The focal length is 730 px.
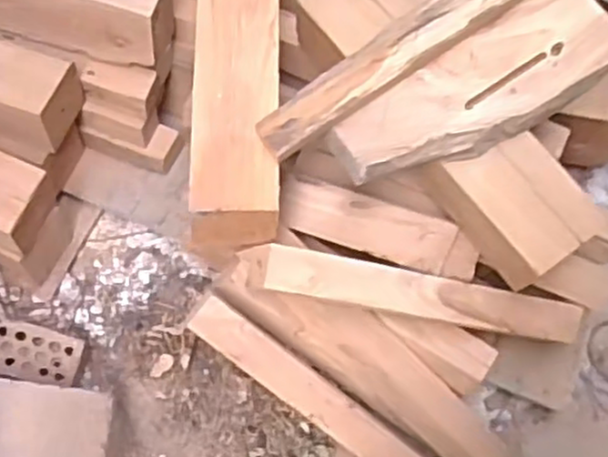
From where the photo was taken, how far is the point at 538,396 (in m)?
1.36

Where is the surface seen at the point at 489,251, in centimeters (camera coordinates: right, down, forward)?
(27.2, 3.9, 117.6)

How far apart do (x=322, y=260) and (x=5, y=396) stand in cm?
55.7

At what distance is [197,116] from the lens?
104.0 centimetres

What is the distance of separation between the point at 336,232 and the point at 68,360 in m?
0.54

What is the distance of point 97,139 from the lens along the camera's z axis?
4.530 feet

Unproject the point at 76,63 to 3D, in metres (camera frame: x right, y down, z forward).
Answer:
(-0.412, -0.299, 1.299)

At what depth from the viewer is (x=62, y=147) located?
131.0 centimetres

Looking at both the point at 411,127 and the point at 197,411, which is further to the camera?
the point at 197,411

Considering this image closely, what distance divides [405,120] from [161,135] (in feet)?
1.79

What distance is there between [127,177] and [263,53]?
0.46m

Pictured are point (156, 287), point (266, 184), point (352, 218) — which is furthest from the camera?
point (156, 287)

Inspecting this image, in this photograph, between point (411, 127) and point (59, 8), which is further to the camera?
point (59, 8)

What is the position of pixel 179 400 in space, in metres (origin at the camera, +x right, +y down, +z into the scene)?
(-0.209, 0.288, 1.191)

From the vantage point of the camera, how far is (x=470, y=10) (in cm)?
104.0

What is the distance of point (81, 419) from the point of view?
113.4cm

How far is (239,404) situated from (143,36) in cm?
64.1

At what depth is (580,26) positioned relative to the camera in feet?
3.47

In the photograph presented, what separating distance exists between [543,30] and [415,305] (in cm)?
41.6

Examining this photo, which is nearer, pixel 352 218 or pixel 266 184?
pixel 266 184

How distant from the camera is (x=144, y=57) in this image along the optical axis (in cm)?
126.0

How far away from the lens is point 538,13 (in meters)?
1.07

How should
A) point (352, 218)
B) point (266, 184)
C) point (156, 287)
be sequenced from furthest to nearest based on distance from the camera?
1. point (156, 287)
2. point (352, 218)
3. point (266, 184)
